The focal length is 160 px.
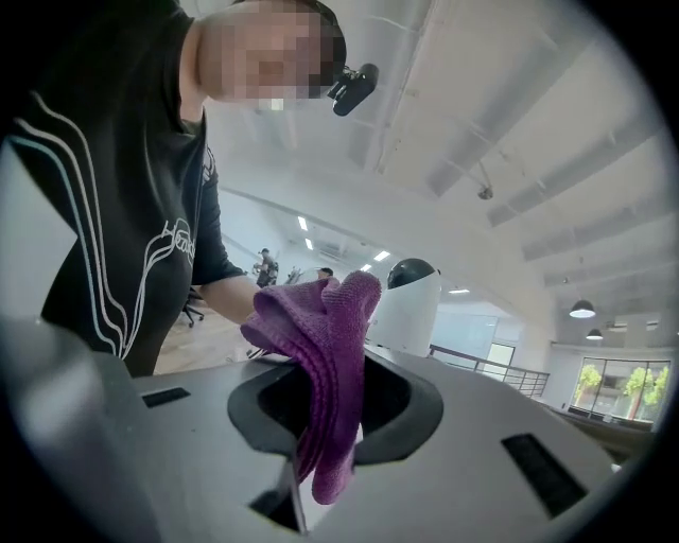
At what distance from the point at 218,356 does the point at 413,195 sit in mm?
3841

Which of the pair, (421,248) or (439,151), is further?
(421,248)

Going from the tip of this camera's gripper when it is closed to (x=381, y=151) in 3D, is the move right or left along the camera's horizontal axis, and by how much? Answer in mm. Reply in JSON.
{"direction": "right", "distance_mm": 696}

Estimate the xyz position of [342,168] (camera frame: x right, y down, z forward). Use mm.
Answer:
(57, -1838, 2682)

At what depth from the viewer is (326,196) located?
259.6 cm

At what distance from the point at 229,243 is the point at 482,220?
613.3 centimetres

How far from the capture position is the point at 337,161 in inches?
106.13

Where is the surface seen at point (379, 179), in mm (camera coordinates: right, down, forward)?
(738, -1613, 2683)

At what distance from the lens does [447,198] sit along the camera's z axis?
8.520 feet

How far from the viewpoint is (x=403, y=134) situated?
5.887ft

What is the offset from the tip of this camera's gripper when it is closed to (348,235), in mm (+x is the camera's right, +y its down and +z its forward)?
(167, -587, 2564)

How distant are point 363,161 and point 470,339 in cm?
613.6

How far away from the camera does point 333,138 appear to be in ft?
7.490

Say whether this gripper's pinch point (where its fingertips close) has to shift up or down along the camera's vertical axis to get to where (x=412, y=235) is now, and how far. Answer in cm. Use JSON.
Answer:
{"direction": "up", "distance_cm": 60.2}

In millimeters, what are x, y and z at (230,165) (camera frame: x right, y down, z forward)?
(-2239, -2103, 2610)

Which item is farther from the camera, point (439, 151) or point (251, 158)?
point (251, 158)

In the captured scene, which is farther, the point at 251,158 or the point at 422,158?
the point at 251,158

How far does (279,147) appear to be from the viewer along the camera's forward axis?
2.704 m

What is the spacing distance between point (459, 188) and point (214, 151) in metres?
4.702

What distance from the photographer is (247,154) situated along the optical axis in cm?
266.6

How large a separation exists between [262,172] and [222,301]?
3.210 m

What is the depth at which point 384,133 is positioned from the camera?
1871 millimetres

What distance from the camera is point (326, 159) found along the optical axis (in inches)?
106.11

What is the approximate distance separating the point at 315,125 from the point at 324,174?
857 mm

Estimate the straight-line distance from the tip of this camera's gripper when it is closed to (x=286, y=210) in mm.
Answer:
2845
